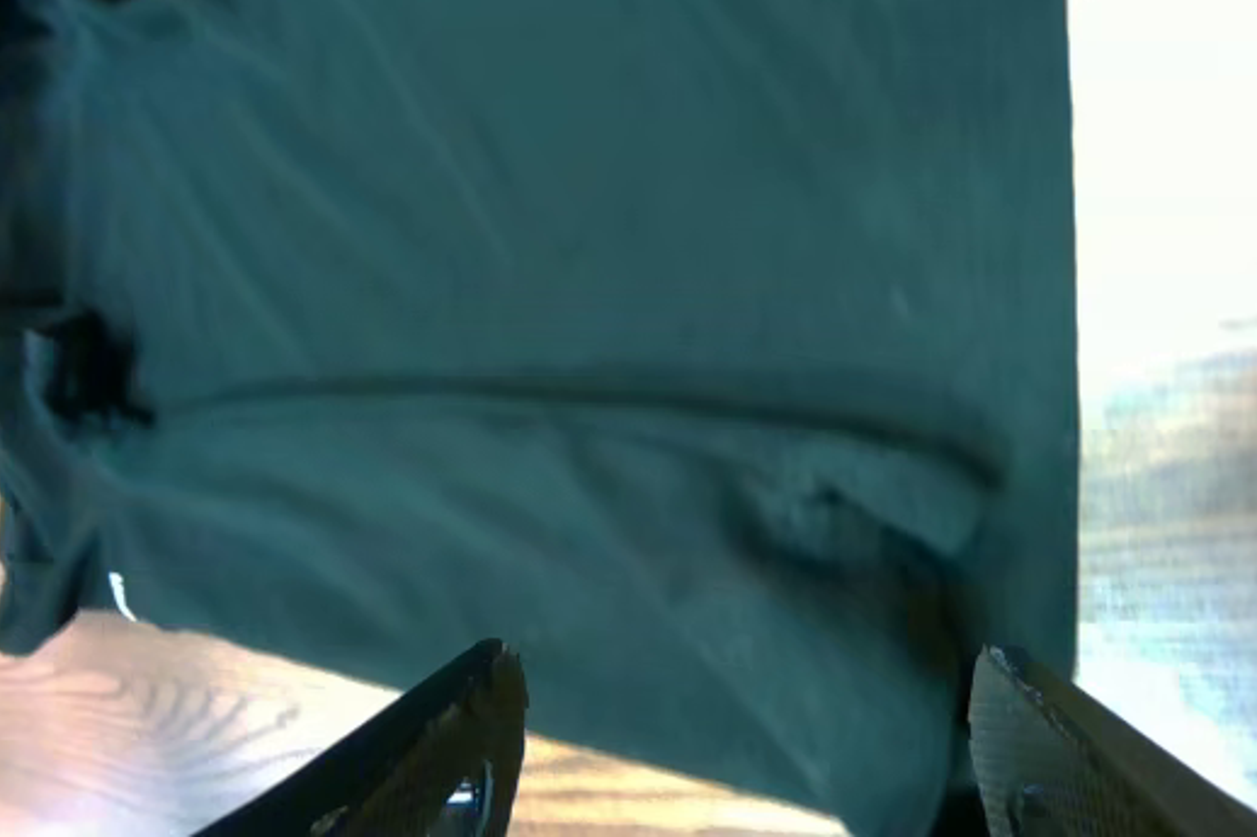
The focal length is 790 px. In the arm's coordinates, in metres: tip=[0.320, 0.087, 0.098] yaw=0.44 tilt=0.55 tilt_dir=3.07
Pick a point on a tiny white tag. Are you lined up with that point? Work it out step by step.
Tiny white tag: at (117, 583)
Where the gripper would land: (959, 477)
Gap right in the image ≈ -0.411 m
Gap up in the image ≈ -0.108 m
Image right, in the arm's axes = (cos(yaw), sin(yaw)) = (cos(0.44), sin(0.44)) = (0.905, 0.426)
Image up, in the arm's axes = (-sin(yaw), cos(yaw)) = (-0.426, 0.905)
Move = gap right * image right + gap up * image up = -0.411 * (0.905, 0.426) + (-0.108) * (-0.426, 0.905) = (-0.326, -0.273) m
New position = tip + move = (0.320, 0.087) + (-0.326, -0.273) = (-0.006, -0.186) m
Length of the move = sqrt((-0.326)^2 + (-0.273)^2) = 0.425 m
Lined up (within 0.02 m)? 0.425 >= 0.02, so no
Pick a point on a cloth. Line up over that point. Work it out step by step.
Cloth: at (527, 280)
Where the gripper would land: (959, 477)
Gap right in the image ≈ -0.139 m
Gap up in the image ≈ 0.045 m
Image right, in the arm's axes = (cos(yaw), sin(yaw)) = (cos(0.44), sin(0.44)) = (0.905, 0.426)
Image up, in the arm's axes = (-sin(yaw), cos(yaw)) = (-0.426, 0.905)
Move = gap right * image right + gap up * image up = -0.139 * (0.905, 0.426) + 0.045 * (-0.426, 0.905) = (-0.145, -0.018) m
New position = tip + move = (0.320, 0.087) + (-0.145, -0.018) = (0.175, 0.069) m
Length of the move = sqrt((-0.145)^2 + (-0.018)^2) = 0.146 m
Lined up before the move (within 0.02 m)? 0.146 >= 0.02, so no
